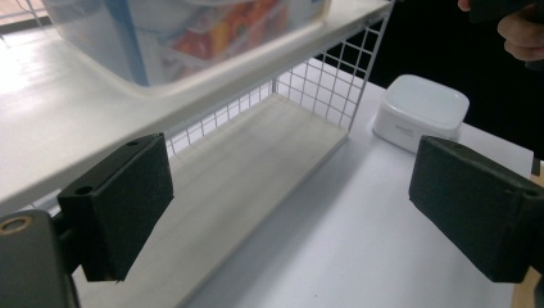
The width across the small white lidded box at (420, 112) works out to 11.0 cm.
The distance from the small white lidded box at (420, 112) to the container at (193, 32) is 36.4 cm.
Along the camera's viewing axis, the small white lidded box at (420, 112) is 40.1 cm out.
